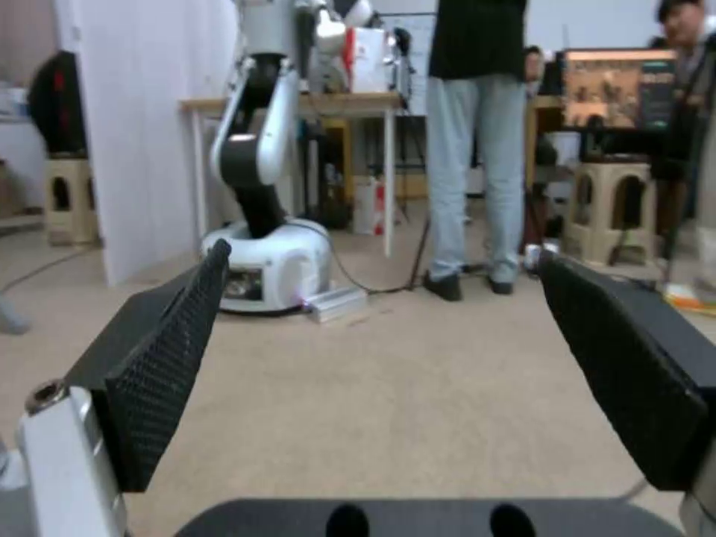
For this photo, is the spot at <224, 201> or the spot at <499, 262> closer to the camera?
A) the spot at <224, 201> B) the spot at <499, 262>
B) the spot at <499, 262>

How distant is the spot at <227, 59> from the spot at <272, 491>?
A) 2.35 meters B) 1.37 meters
A) 2.35 meters

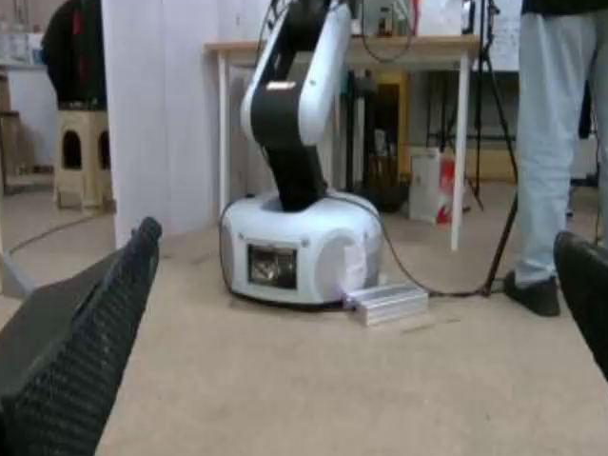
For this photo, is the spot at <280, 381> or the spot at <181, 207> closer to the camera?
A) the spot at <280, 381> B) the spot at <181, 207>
A) the spot at <280, 381>

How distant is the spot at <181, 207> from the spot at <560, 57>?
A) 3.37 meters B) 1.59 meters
B) 1.59 meters

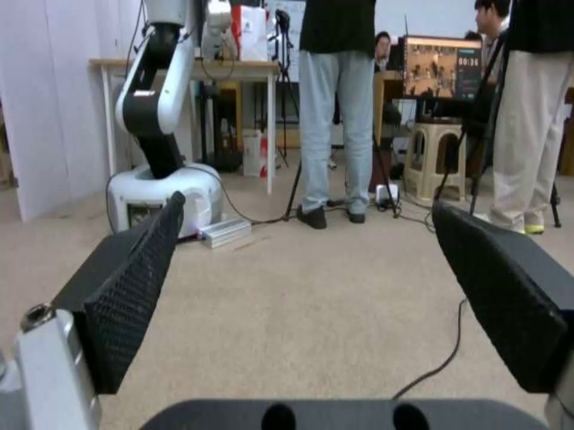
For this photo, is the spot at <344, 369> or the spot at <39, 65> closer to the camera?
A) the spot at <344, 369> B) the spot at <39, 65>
A) the spot at <344, 369>

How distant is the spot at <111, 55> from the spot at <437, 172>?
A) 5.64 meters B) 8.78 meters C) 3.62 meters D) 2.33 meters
D) 2.33 meters

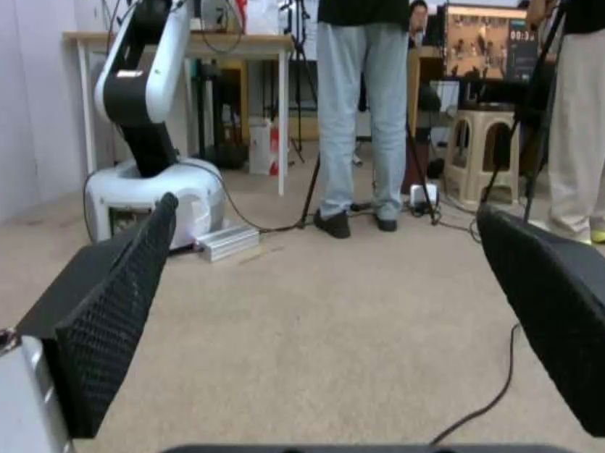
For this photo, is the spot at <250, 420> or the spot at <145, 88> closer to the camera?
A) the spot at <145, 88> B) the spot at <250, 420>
B) the spot at <250, 420>

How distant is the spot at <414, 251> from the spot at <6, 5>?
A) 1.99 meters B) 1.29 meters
A) 1.99 meters

